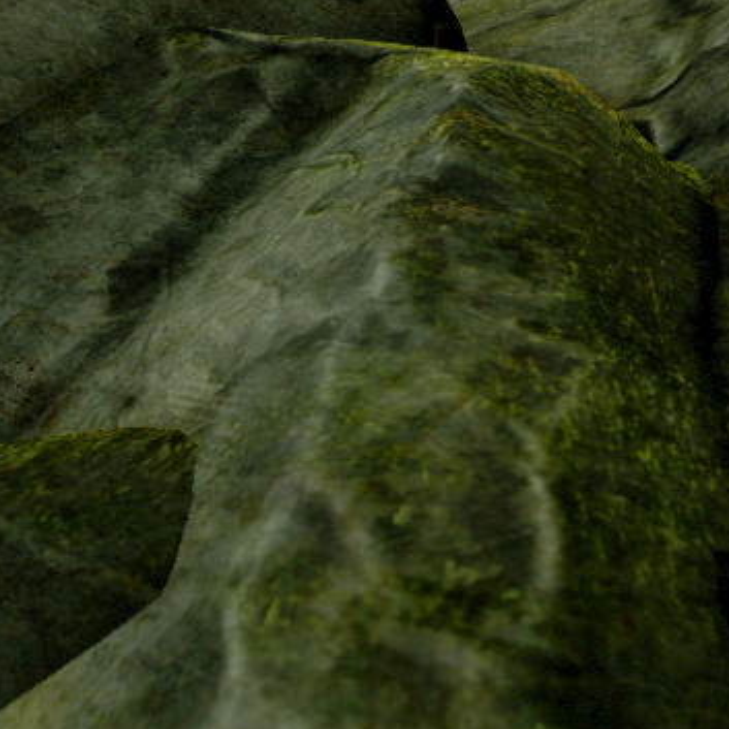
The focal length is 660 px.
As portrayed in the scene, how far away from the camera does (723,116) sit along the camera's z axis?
1.36 m

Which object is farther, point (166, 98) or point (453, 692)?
point (166, 98)

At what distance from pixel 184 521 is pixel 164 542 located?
3cm

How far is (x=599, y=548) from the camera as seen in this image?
0.45 m

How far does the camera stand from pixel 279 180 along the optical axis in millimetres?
1333

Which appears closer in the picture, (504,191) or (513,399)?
(513,399)

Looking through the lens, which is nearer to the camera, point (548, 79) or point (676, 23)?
point (548, 79)

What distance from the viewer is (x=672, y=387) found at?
2.24 ft

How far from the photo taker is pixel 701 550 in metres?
0.49

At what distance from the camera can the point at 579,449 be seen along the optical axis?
0.52 metres

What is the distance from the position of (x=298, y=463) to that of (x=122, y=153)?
1106mm

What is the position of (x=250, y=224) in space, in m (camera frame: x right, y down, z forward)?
(-0.19, -0.25, 1.25)

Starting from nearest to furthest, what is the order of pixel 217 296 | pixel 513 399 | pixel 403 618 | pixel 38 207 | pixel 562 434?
pixel 403 618
pixel 562 434
pixel 513 399
pixel 217 296
pixel 38 207

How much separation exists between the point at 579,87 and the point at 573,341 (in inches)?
29.9

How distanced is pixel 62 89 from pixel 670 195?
133 cm

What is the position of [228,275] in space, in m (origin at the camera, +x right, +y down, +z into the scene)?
(-0.21, -0.14, 1.13)

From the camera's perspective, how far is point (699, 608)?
44 centimetres

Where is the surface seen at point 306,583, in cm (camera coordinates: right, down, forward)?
(-4, 16, 48)

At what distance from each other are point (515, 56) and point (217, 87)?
3.21ft

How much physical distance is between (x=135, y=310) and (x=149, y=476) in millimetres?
615

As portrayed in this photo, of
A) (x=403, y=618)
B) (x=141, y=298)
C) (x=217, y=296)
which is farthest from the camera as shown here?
(x=141, y=298)

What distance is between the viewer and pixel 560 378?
62cm

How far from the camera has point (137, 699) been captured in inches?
20.1
